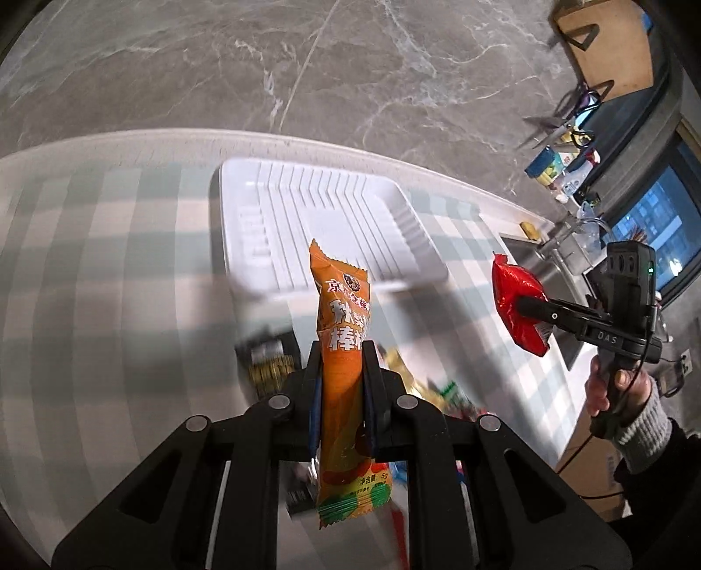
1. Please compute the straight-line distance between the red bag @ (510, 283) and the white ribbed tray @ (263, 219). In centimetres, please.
30.2 centimetres
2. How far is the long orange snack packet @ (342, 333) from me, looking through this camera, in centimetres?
11.0 centimetres
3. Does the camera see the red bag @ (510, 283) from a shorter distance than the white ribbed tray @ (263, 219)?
yes
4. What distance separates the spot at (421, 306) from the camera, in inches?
15.5 inches
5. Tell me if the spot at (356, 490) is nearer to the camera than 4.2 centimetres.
no
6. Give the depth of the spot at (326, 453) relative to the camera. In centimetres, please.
7.9 centimetres
